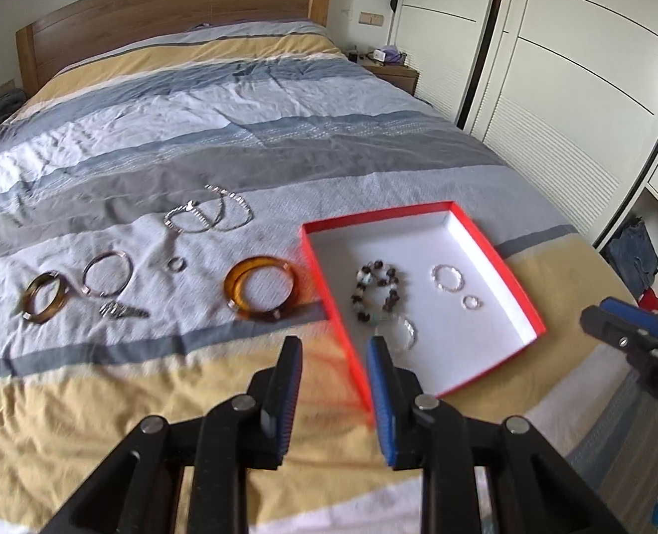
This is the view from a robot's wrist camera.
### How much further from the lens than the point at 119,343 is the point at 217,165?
19.6 centimeters

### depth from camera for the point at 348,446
21.4 centimeters

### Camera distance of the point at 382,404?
8.3 centimeters

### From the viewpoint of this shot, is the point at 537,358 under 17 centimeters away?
No

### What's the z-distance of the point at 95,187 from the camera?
38.6 centimeters

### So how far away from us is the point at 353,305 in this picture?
30.1 centimeters

